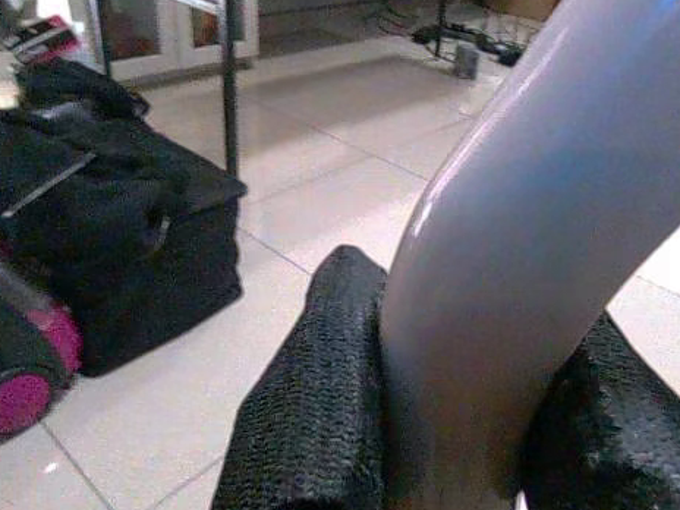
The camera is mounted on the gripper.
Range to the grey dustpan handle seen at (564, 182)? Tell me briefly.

Measured from the camera, the grey dustpan handle seen at (564, 182) is 5.5 centimetres away.

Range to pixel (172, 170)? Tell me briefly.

Measured from the camera, pixel (172, 170) is 96.0 centimetres away.

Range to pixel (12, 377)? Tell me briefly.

Measured from the camera, pixel (12, 377) is 83.5 centimetres away.

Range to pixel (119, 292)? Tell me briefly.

Measured from the camera, pixel (119, 292) is 91.6 centimetres away.

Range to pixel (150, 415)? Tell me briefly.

Measured from the camera, pixel (150, 415) is 89.6 centimetres away.

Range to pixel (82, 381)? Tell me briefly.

Measured from the camera, pixel (82, 381) is 95.2 centimetres away.

